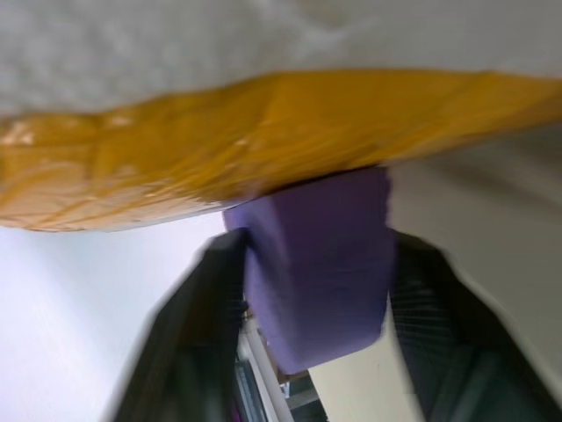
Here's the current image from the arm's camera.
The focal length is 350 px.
Report the depth value at the surface at [306, 327]. (in millimetres) Digits only.
83
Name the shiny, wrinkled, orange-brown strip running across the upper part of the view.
Looks like packing tape
camera to the surface at [507, 331] distance pls
(in millimetres) Digits only.
64
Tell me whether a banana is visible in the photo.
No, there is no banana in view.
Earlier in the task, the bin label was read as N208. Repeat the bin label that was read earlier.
N208
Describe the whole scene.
A purple block sits between two blurry dark gripper fingers, just below a shiny orange-brown strip along a grey, textured surface. Pale surfaces fill the areas to either side, and some small, cluttered items show at the bottom.
Please tell me whether the surface at [72, 60] or the purple block at [315, 282] is farther from the camera.
purple block at [315, 282]
